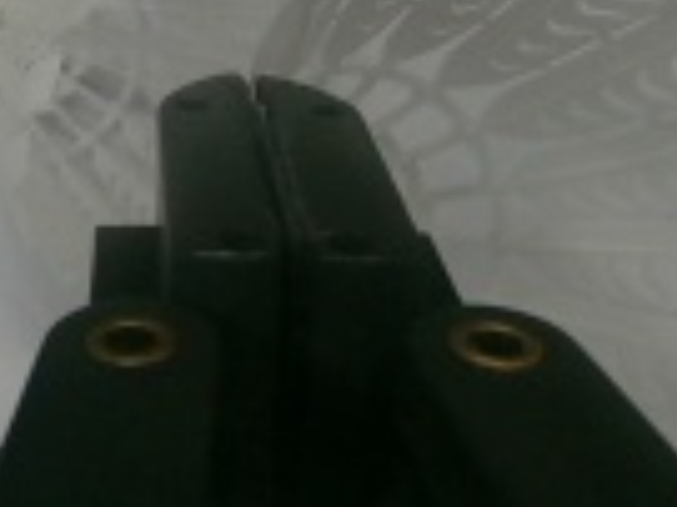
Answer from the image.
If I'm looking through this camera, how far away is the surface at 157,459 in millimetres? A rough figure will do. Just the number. 63
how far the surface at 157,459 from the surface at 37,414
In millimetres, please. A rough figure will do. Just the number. 8
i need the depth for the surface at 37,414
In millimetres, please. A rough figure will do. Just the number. 65
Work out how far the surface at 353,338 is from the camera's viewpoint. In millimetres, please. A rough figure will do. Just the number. 82
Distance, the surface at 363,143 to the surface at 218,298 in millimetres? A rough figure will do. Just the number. 28
